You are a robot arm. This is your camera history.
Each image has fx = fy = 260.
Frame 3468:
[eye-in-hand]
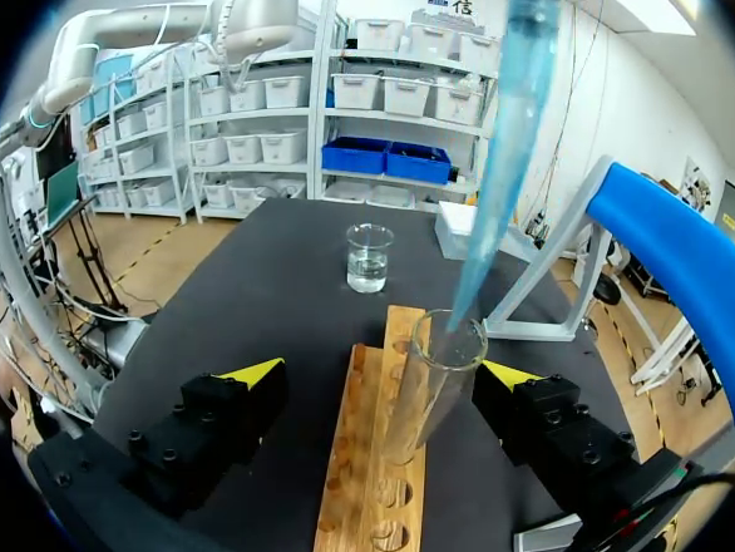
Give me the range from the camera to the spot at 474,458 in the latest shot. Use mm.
About 198 millimetres.
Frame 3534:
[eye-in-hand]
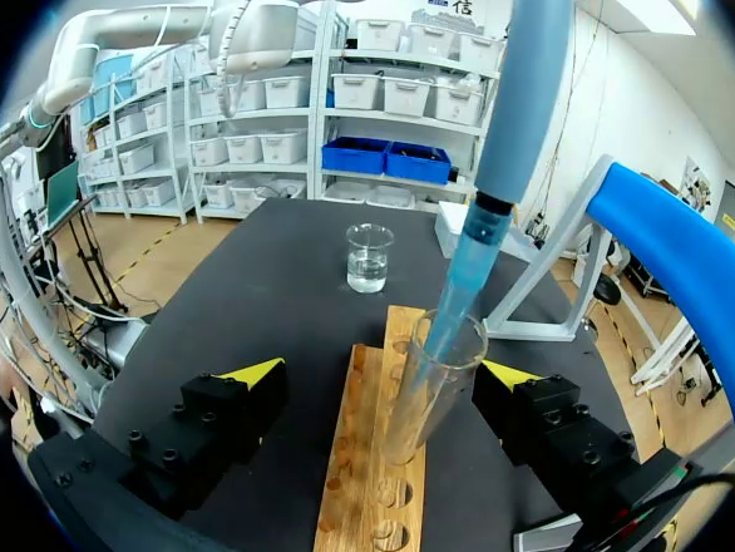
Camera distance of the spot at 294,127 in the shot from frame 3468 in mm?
That's 1988 millimetres.
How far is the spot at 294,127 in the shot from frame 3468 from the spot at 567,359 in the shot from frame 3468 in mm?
Roughly 2401 millimetres in a straight line.
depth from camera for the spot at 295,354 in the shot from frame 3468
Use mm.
294 millimetres from the camera.
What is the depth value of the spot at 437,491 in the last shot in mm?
Approximately 174 millimetres.
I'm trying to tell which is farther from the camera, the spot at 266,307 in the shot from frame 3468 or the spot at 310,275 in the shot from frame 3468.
The spot at 310,275 in the shot from frame 3468 is deeper.
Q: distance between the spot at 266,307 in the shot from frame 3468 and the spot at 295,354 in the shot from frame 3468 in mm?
They're about 92 millimetres apart.
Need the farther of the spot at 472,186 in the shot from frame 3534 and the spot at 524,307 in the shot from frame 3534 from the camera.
Probably the spot at 472,186 in the shot from frame 3534.
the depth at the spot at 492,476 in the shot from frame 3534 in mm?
The depth is 180 millimetres.
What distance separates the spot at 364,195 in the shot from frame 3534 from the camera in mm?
The spot at 364,195 in the shot from frame 3534 sits about 1943 millimetres away.
